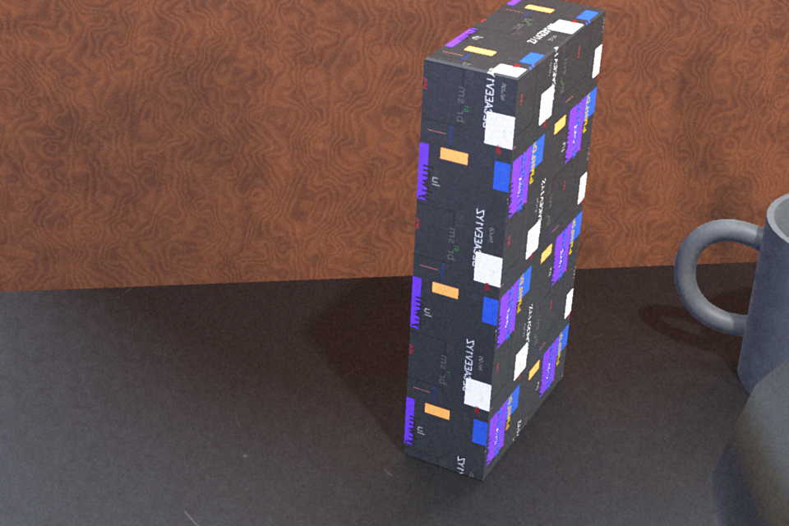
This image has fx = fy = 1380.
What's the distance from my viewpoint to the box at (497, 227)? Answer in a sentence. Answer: The depth at the box at (497, 227) is 20.0 inches.
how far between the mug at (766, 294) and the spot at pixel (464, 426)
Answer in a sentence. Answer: Taking depth into account, the mug at (766, 294) and the spot at pixel (464, 426) are 6.0 inches apart.
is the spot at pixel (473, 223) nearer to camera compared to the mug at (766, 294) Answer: Yes.
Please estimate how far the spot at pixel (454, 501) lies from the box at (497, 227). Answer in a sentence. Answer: Going straight from the spot at pixel (454, 501) to the box at (497, 227) covers 4.6 inches.
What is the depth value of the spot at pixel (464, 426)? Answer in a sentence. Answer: The depth at the spot at pixel (464, 426) is 21.8 inches.
